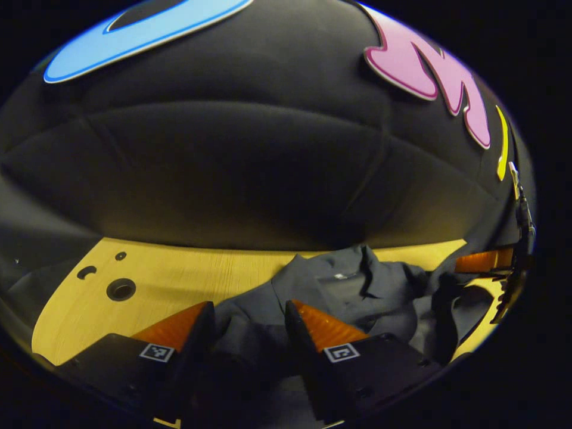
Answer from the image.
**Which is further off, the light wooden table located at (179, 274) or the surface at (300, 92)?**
the light wooden table located at (179, 274)

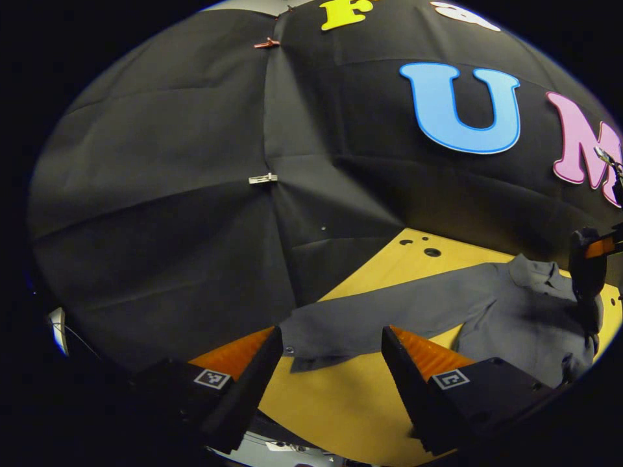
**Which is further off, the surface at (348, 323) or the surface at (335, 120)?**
the surface at (335, 120)

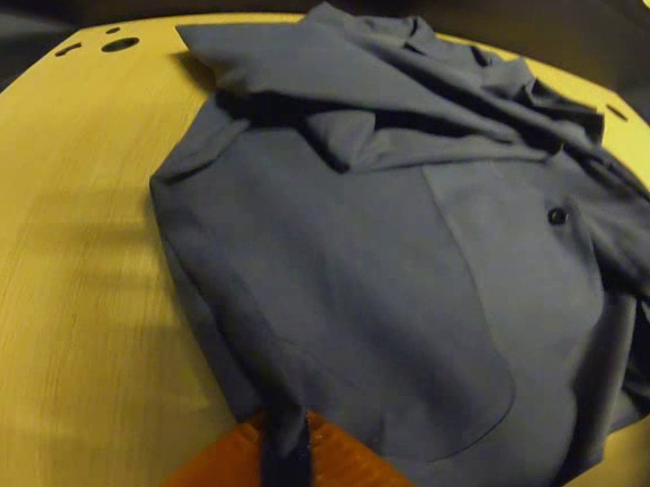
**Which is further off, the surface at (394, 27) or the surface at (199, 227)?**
the surface at (394, 27)

